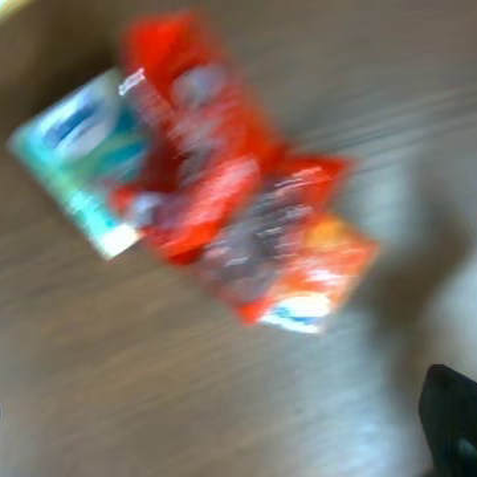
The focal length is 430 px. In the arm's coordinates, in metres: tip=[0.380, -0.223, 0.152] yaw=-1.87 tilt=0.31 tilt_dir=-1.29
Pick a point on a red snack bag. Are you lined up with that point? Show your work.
Red snack bag: at (212, 160)
Where the gripper would land: (153, 258)
Error right in the image ≈ 0.024 m
Error up in the image ≈ 0.041 m
Image right, in the arm's axes = (cos(yaw), sin(yaw)) = (cos(-1.87), sin(-1.87)) = (-0.295, -0.956)
Image up, in the arm's axes = (-sin(yaw), cos(yaw)) = (0.956, -0.295)
Move = error right × image right + error up × image up = 0.024 × (-0.295, -0.956) + 0.041 × (0.956, -0.295) = (0.032, -0.035) m
New position = tip + move = (0.380, -0.223) + (0.032, -0.035) = (0.412, -0.258) m
Distance to move = √(0.032² + (-0.035)²) = 0.047 m
Lined up (within 0.02 m)? 0.047 ≥ 0.02, so no
